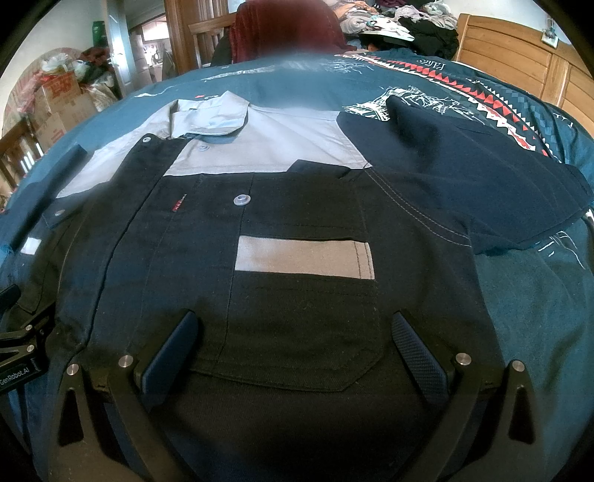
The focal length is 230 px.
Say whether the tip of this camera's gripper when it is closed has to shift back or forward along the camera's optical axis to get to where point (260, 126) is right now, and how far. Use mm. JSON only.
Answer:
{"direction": "forward", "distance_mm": 81}

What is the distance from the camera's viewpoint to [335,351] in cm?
8.4

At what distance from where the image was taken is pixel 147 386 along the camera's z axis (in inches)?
1.88

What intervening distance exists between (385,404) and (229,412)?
53mm

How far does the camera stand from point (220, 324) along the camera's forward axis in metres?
0.091

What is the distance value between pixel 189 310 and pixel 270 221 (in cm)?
6.4

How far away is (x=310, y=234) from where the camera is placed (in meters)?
0.120

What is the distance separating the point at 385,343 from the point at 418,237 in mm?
66

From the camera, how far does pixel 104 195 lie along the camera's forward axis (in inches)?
5.45

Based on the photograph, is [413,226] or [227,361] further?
[413,226]

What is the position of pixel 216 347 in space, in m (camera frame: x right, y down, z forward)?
(-0.031, 0.041, 0.084)

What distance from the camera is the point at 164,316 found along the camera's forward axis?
90 mm

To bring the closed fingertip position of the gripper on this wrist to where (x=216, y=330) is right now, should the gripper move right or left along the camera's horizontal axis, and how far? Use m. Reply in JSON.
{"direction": "left", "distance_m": 0.033}

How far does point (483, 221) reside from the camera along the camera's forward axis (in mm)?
123

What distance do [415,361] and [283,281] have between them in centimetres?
6.6

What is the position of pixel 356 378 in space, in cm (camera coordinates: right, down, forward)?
(2.4, 5.0, 7.6)

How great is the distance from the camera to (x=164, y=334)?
6.9cm

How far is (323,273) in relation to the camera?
0.348 feet

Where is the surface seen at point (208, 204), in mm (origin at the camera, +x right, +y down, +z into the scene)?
(-54, -27, 135)

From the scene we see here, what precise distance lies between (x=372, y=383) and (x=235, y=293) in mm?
70

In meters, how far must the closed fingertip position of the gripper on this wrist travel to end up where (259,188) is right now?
0.079

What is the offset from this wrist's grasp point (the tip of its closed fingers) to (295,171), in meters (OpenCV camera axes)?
(0.000, -0.090, 0.025)

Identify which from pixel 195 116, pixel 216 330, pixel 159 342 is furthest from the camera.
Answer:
pixel 195 116

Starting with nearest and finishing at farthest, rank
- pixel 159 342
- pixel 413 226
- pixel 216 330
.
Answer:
pixel 159 342 → pixel 216 330 → pixel 413 226

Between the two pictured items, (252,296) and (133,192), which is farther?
(133,192)

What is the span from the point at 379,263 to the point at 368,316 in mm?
30
